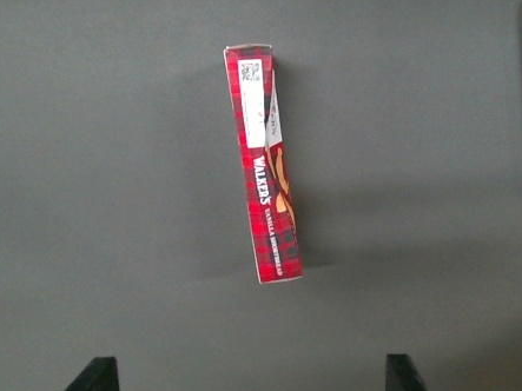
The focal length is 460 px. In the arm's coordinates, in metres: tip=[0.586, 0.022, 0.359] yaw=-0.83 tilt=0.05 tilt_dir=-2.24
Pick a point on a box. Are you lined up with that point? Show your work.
Box: at (266, 180)
Going straight down, the gripper lands at: (265, 204)
Gap right in the image ~ 0.002 m
Gap up in the image ~ 0.024 m
Image right, in the arm's axes = (cos(yaw), sin(yaw)) = (cos(-0.83), sin(-0.83)) = (0.675, -0.738)
Image up, in the arm's axes = (-sin(yaw), cos(yaw)) = (0.738, 0.675)
Move = gap right * image right + gap up * image up = 0.002 * (0.675, -0.738) + 0.024 * (0.738, 0.675) = (0.019, 0.015) m
Goal = tip + move = (0.586, 0.022) + (0.019, 0.015) = (0.605, 0.037) m
Length of the move = sqrt(0.019**2 + 0.015**2) = 0.024 m
Lined up (within 0.02 m)? 0.024 >= 0.02, so no
